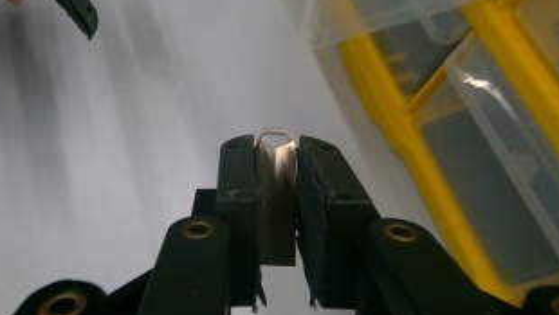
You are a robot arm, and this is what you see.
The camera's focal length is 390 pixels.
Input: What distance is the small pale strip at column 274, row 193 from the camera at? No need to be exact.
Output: The image puts the small pale strip at column 274, row 193 at a depth of 93 mm.
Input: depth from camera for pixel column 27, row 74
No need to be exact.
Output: Pixel column 27, row 74 is at a depth of 264 mm.
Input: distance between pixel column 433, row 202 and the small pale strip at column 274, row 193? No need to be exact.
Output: The vector from pixel column 433, row 202 to the small pale strip at column 274, row 193 has a length of 181 mm.
